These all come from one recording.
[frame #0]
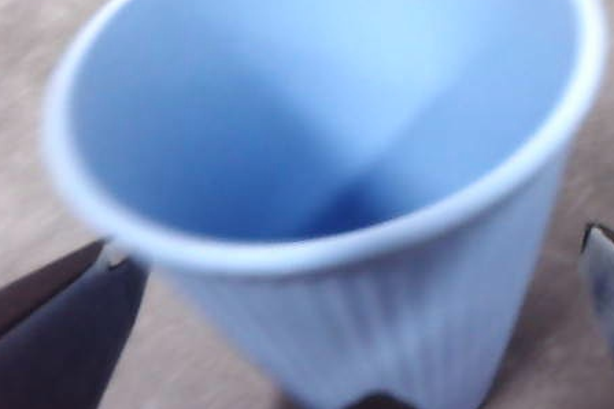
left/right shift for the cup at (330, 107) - 9 millimetres to the left
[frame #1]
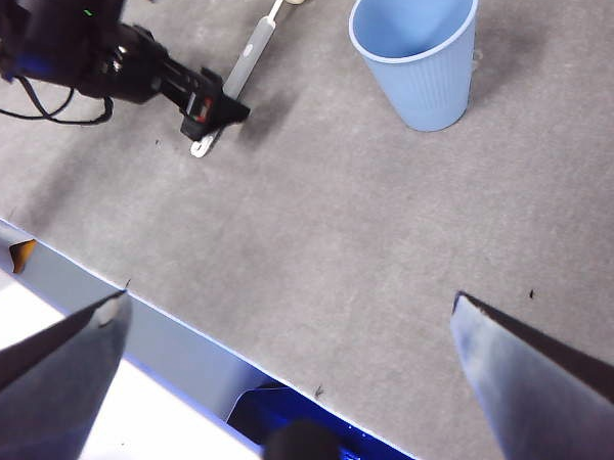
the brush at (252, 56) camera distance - 480 millimetres
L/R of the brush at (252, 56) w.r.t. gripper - left
